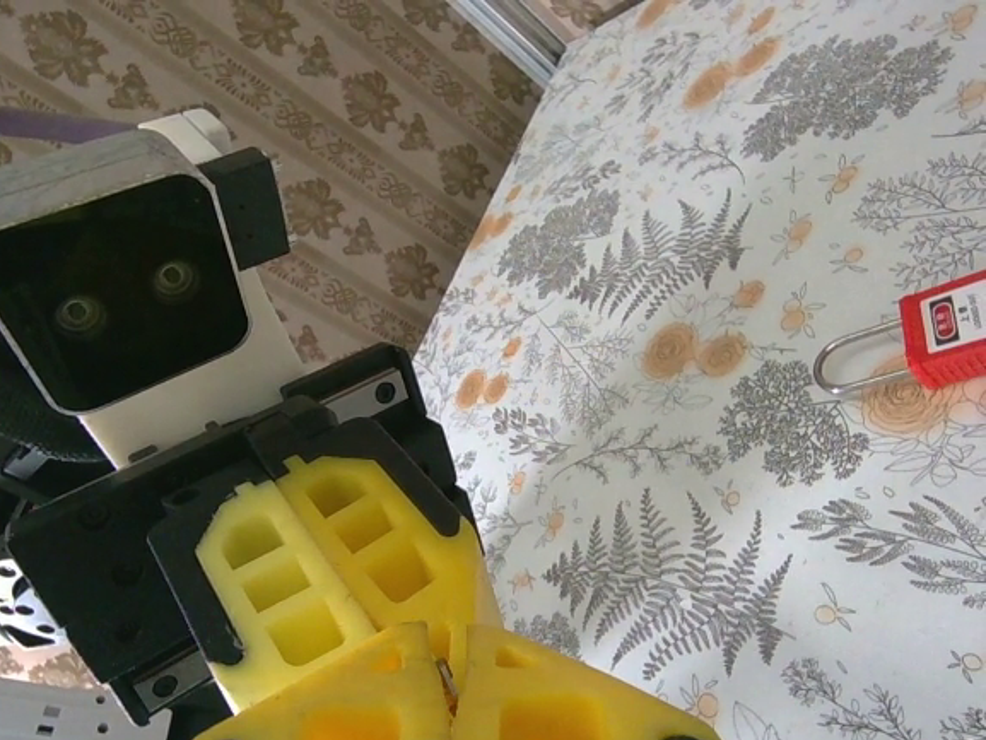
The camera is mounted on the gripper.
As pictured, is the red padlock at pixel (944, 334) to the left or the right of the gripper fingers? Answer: right
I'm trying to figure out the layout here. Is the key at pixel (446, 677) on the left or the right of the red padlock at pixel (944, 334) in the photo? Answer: left
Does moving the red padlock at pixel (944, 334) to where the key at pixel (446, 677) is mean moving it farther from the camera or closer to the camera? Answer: closer
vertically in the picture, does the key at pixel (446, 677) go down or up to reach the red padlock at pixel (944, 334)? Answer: up
